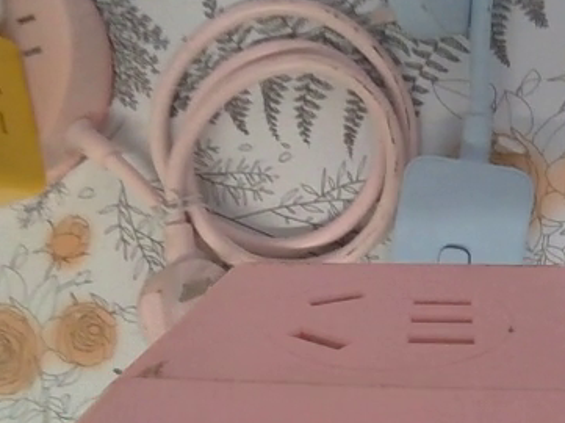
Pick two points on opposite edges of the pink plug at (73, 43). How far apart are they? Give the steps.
Physical span ≈ 3.4 cm
Opposite edges: (23, 59), (107, 33)
Span in pixels = √((107 - 23)² + (59 - 33)²) = 88 px
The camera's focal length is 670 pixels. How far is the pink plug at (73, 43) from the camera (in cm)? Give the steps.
Depth = focal length · physical span / span in pixels = 670 · 3.4 / 88 = 25.9 cm
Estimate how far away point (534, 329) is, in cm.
8.3
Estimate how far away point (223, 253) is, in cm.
24.8
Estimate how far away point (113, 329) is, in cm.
27.4
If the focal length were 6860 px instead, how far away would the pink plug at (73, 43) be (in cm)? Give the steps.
Depth = focal length · physical span / span in pixels = 6860 · 3.4 / 88 = 265.0 cm
